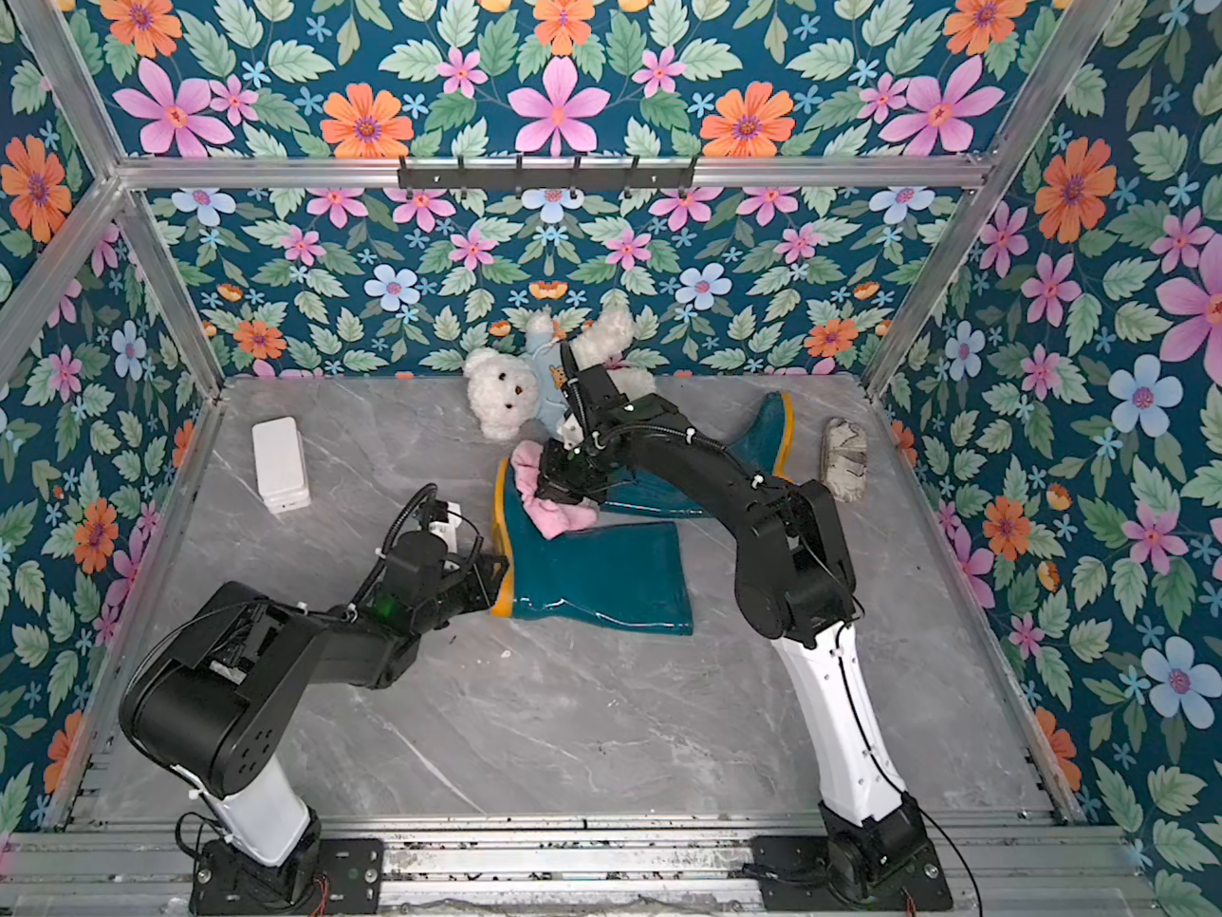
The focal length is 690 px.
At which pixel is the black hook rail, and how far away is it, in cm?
(577, 177), 93.0 cm
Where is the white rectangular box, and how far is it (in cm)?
(279, 445), 107.5 cm
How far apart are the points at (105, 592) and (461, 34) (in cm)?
87.0
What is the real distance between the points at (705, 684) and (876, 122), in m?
0.77
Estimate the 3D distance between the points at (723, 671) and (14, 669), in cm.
85.3
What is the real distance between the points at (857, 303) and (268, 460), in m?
0.97
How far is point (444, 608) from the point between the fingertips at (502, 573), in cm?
14.8
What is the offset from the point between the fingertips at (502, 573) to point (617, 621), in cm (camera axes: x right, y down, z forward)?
15.2, 5.9, -2.0
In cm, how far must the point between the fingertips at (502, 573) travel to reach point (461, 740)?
21.4
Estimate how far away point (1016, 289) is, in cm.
93.0
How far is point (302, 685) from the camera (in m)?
0.50
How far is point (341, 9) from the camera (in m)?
0.81
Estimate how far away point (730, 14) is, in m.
0.81
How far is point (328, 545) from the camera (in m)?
1.02
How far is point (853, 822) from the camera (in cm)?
65.3
